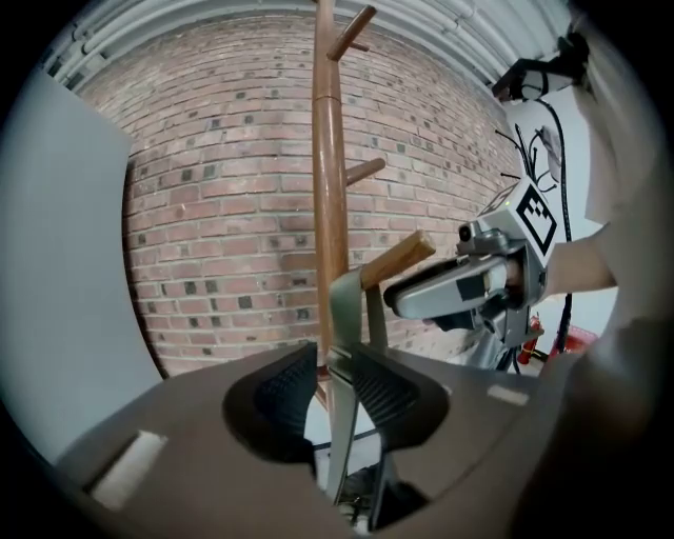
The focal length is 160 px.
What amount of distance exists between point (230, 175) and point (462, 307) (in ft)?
1.916

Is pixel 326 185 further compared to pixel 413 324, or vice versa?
pixel 413 324

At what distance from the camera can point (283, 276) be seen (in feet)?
1.543

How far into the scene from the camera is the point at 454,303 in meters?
0.109

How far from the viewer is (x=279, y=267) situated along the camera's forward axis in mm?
463

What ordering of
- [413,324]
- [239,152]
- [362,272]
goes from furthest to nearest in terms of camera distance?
[413,324] > [239,152] > [362,272]

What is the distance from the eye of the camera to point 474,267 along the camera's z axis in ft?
0.338

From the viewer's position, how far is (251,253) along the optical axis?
1.424 ft

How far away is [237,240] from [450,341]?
1117 mm

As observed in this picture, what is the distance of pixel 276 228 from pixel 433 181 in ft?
2.123

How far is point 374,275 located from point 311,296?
16.09 inches

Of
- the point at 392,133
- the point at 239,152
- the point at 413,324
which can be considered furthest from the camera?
the point at 413,324

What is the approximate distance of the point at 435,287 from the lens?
113mm

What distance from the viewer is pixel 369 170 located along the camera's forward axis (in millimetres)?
171

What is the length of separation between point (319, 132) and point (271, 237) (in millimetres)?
363

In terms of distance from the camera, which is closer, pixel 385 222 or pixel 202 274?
pixel 202 274

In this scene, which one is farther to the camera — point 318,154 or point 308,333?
point 308,333

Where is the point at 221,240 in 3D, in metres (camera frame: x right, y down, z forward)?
(-0.336, -0.081, 0.404)

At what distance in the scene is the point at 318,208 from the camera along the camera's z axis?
14.1 cm

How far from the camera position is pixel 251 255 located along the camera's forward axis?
0.435 metres

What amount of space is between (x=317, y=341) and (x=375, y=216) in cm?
48.4

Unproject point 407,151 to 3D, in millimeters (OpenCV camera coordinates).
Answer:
(277, -459, 507)

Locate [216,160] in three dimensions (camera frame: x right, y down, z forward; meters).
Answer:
(-0.362, -0.326, 0.357)
